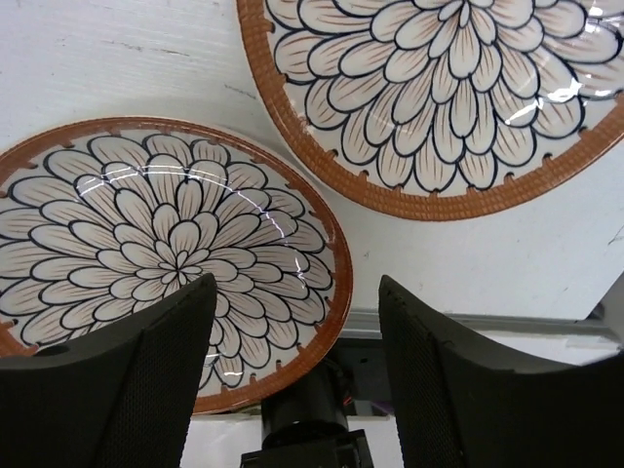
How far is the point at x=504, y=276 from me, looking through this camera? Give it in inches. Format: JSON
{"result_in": 11.4}

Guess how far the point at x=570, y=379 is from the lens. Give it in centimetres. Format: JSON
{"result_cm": 4.2}

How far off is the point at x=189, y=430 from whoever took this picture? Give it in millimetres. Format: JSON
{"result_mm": 351}

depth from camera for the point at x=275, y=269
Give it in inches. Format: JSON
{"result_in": 9.4}

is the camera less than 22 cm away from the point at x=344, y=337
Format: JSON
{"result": false}

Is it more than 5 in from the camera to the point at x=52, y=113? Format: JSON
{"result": true}

